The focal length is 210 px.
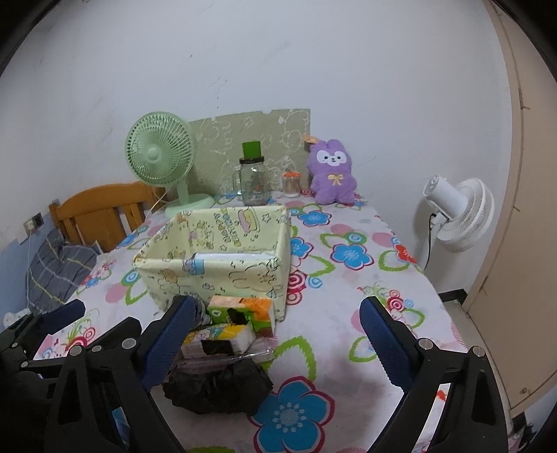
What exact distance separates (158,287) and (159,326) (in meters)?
0.20

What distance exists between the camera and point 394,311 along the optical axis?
25.4 centimetres

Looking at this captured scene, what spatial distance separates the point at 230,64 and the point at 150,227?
0.58 meters

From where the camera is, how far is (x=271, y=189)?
74.0 cm

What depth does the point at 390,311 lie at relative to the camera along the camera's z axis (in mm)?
255

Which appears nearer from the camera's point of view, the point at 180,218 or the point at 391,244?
the point at 180,218

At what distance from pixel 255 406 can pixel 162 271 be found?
0.600 feet

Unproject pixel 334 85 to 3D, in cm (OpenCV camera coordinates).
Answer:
(18.7, -49.8, 54.9)

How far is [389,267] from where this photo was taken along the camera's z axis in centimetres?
33.8

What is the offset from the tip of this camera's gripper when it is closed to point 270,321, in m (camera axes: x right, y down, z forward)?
(-0.008, 0.054, 0.095)

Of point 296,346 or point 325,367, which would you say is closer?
point 325,367

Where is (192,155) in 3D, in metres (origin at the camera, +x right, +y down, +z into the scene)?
(-0.224, -0.220, 0.508)

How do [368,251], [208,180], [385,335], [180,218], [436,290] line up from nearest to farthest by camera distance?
[385,335]
[180,218]
[368,251]
[208,180]
[436,290]

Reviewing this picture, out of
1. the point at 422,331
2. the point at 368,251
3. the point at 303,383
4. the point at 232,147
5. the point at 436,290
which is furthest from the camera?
the point at 436,290

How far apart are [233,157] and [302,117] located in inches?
10.71

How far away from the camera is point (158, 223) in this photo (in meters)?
0.59

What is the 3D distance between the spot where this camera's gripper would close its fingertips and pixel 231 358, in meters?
0.11

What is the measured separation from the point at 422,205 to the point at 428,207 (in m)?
0.03

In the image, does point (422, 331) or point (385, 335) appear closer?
point (385, 335)

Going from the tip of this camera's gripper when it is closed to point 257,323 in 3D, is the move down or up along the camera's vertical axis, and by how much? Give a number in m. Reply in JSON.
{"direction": "down", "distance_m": 0.058}

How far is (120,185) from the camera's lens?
705mm

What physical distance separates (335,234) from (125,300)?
43.6cm

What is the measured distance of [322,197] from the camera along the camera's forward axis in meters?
0.59

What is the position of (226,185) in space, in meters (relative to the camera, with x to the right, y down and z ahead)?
(-0.179, -0.192, 0.739)

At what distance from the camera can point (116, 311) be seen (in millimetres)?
278

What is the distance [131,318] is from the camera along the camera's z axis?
11.9 centimetres

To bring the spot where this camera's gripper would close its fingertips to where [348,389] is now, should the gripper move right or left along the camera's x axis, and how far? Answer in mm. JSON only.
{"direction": "right", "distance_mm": 74}
